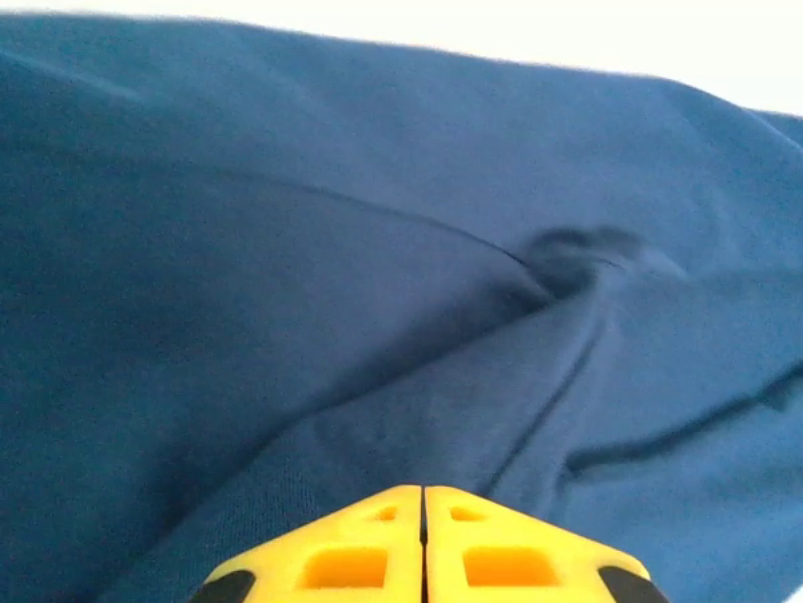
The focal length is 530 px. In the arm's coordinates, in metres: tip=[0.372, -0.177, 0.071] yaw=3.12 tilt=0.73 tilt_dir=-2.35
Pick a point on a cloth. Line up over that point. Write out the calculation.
Cloth: pixel (315, 273)
Going straight down, the gripper lands at: (327, 464)
Error right in the picture: about -0.002 m
Error up in the picture: about 0.048 m
Picture right, in the arm's axes = (cos(yaw), sin(yaw)) = (cos(3.12), sin(3.12)) = (-1.000, 0.022)
Picture up, in the arm's axes = (-sin(yaw), cos(yaw)) = (-0.022, -1.000)
Move = error right * picture right + error up * picture up = -0.002 * (-1.000, 0.022) + 0.048 * (-0.022, -1.000) = (0.001, -0.048) m
New position = tip + move = (0.372, -0.177) + (0.001, -0.048) = (0.373, -0.225) m
Length of the move = sqrt(0.001^2 + (-0.048)^2) = 0.048 m
Lined up already (within 0.02 m)? 0.048 >= 0.02, so no
